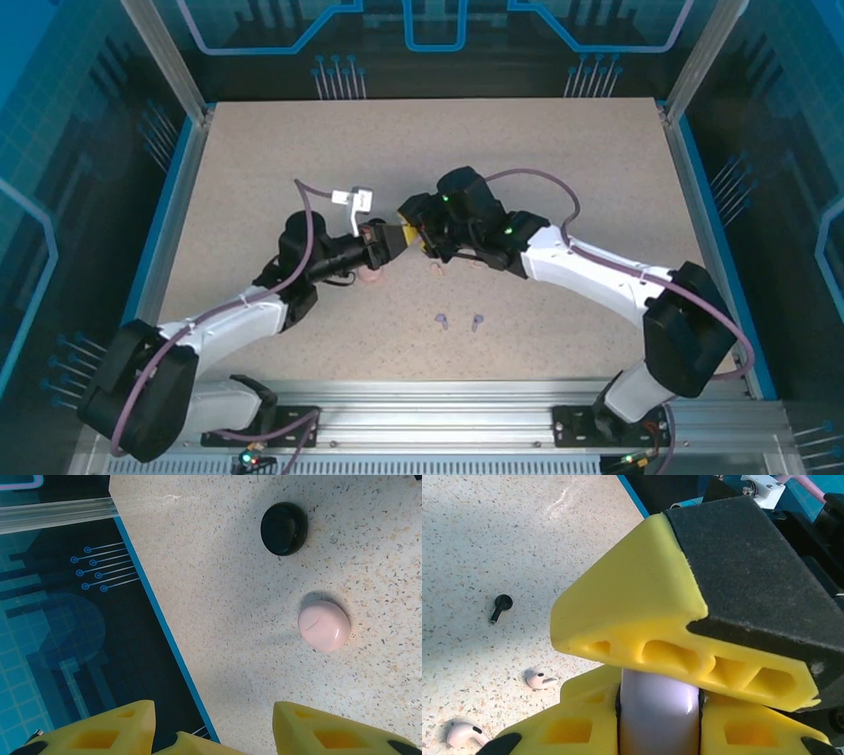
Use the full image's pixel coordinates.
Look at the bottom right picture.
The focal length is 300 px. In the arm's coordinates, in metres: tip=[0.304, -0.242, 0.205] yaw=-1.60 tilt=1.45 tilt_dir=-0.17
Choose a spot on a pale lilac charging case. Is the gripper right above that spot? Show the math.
Pale lilac charging case: at (659, 720)
Going straight down, the gripper lands at: (659, 702)
Offset right in the image ≈ -0.014 m
Offset up in the image ≈ -0.016 m
Image right, in the arm's axes = (cos(yaw), sin(yaw)) = (cos(-1.60), sin(-1.60)) = (-0.029, -1.000)
Image up, in the arm's axes = (-sin(yaw), cos(yaw)) = (1.000, -0.029)
Move = offset right × image right + offset up × image up = -0.014 × (-0.029, -1.000) + (-0.016) × (1.000, -0.029) = (-0.016, 0.014) m
Goal = tip + move = (0.304, -0.242) + (-0.016, 0.014) = (0.288, -0.228) m
Length of the move = √((-0.016)² + 0.014²) = 0.021 m
Lined up (within 0.02 m)? 0.021 ≥ 0.02, so no
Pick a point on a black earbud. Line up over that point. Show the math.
Black earbud: at (501, 606)
Going straight down, the gripper lands at: (659, 702)
Offset right in the image ≈ -0.028 m
Offset up in the image ≈ 0.165 m
Image right, in the arm's axes = (cos(yaw), sin(yaw)) = (cos(-1.60), sin(-1.60)) = (-0.029, -1.000)
Image up, in the arm's axes = (-sin(yaw), cos(yaw)) = (1.000, -0.029)
Move = offset right × image right + offset up × image up = -0.028 × (-0.029, -1.000) + 0.165 × (1.000, -0.029) = (0.166, 0.023) m
Goal = tip + move = (0.304, -0.242) + (0.166, 0.023) = (0.470, -0.219) m
Length of the move = √(0.166² + 0.023²) = 0.168 m
Lined up already (within 0.02 m)? 0.168 ≥ 0.02, so no
